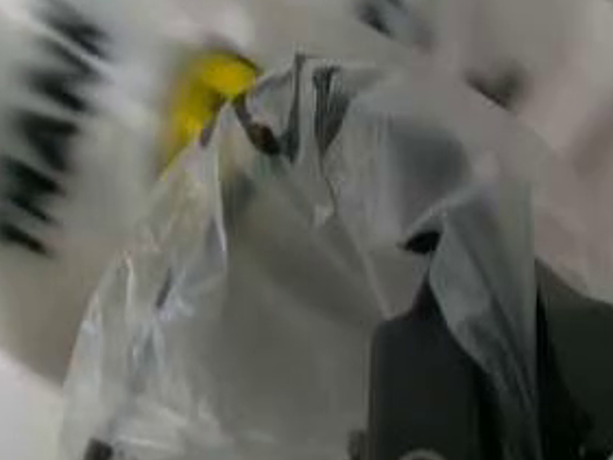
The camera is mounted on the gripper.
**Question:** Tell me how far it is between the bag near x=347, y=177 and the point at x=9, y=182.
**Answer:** roughly 307 millimeters

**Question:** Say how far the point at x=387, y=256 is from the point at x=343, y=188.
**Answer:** roughly 15 millimeters

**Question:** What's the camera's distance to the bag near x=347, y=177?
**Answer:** roughly 142 millimeters

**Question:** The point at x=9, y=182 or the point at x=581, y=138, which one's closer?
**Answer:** the point at x=581, y=138

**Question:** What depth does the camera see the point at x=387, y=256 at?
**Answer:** roughly 134 millimeters

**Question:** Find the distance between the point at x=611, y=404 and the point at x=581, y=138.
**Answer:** roughly 249 millimeters

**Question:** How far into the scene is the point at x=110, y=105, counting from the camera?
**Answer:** roughly 400 millimeters

